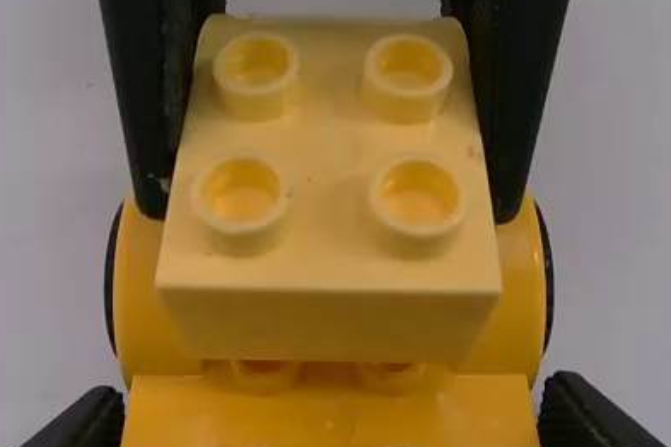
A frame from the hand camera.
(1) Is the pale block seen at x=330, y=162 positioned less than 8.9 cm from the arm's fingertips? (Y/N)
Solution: Y
